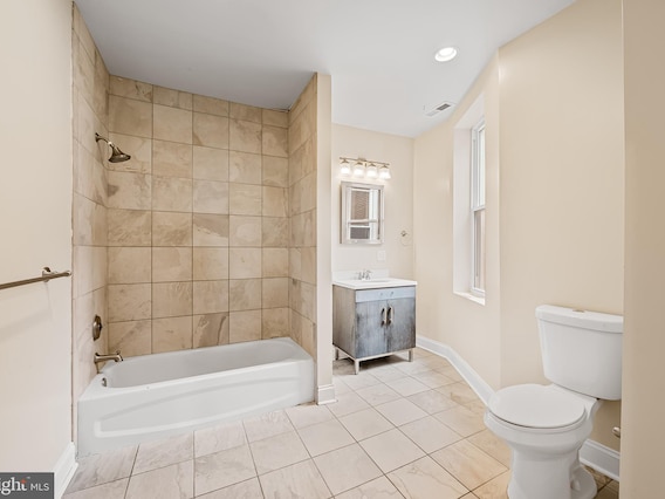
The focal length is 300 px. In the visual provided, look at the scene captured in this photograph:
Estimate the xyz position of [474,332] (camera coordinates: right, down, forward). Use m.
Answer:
(1.20, 0.70, 2.47)

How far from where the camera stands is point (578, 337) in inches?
55.2

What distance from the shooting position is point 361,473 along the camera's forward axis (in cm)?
152

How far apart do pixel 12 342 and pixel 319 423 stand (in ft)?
5.23

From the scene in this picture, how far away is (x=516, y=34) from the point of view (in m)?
1.80

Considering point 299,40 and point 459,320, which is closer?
point 299,40

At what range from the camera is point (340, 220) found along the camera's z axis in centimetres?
319

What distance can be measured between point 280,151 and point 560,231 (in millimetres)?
2312

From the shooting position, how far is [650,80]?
78 cm

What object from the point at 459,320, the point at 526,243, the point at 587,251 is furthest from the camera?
the point at 459,320

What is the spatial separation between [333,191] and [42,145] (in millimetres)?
2193

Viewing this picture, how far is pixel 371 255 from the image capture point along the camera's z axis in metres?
3.32

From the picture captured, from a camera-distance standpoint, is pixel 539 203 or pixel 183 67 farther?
pixel 183 67

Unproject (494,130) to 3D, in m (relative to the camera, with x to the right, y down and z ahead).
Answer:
(1.13, -0.83, 2.03)

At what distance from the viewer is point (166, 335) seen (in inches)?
98.5

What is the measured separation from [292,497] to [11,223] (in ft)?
5.26

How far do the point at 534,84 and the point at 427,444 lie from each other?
7.29 ft

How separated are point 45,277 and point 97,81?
5.07ft

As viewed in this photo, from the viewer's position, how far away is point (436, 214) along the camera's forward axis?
3.19m

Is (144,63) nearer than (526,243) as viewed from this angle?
No

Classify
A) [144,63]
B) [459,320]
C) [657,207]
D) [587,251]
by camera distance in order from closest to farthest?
[657,207] < [587,251] < [144,63] < [459,320]

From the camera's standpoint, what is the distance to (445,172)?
10.0ft

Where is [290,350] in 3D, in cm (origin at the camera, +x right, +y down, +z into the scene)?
(-35, 87, 260)
